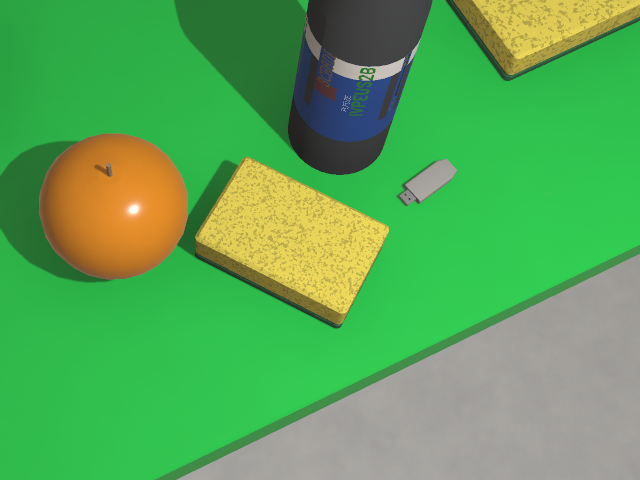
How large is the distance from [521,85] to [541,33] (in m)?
0.035

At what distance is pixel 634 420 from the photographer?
5.038ft

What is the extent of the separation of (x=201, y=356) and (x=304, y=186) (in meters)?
0.111

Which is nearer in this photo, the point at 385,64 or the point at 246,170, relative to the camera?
the point at 385,64

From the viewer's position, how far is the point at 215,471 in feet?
4.708

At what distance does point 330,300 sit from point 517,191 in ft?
0.488

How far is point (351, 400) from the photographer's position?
4.918ft

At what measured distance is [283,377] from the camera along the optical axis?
1.856 feet

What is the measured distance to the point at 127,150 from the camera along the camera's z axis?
534 millimetres

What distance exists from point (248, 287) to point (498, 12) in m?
0.237

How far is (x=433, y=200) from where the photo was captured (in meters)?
0.622

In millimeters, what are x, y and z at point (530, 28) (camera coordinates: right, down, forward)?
(131, -132, 648)

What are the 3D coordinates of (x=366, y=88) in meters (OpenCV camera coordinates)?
(0.024, -0.078, 0.536)

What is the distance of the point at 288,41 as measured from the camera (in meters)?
0.657

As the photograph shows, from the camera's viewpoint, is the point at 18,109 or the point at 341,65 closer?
the point at 341,65

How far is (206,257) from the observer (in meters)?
0.580

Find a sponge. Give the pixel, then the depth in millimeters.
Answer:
[290,241], 570 millimeters

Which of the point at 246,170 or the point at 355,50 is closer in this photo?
the point at 355,50
